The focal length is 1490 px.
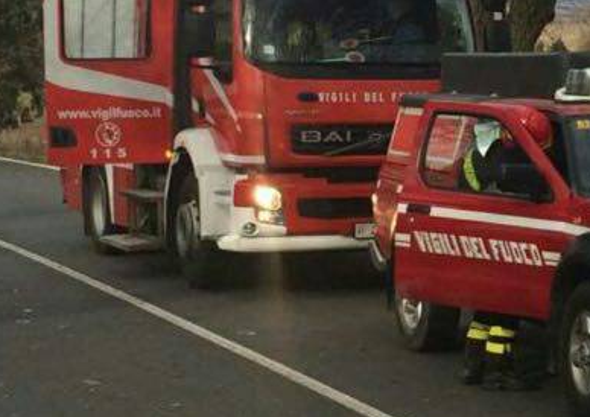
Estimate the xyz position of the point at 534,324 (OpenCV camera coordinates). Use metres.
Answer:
(1.40, 0.68, 8.67)

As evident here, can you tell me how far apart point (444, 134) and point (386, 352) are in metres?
1.47

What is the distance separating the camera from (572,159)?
7864mm

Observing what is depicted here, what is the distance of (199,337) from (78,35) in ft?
17.0

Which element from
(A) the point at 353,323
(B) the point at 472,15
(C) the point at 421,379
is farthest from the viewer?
(B) the point at 472,15

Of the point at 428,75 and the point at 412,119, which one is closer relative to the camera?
the point at 412,119

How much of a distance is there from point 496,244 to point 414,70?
13.8ft

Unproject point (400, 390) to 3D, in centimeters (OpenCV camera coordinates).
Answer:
(58, 100, 819)

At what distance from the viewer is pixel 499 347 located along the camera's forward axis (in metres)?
8.18

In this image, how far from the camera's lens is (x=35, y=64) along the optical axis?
43.9 m

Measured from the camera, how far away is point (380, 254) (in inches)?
391

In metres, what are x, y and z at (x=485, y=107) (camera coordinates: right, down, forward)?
(1.10, -0.58, 8.57)

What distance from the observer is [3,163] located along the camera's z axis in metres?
28.4

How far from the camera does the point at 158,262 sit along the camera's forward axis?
14.4 metres

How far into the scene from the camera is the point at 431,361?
9101 mm

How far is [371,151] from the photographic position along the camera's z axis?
11.9 m

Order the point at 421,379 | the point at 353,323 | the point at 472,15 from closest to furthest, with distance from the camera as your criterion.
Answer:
the point at 421,379
the point at 353,323
the point at 472,15

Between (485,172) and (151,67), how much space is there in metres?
5.66

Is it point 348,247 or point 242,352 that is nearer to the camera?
point 242,352

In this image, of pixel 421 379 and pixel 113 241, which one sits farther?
pixel 113 241

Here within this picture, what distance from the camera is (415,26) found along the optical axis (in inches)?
485

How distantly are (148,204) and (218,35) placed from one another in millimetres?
2349

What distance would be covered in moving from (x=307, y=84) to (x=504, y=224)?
154 inches
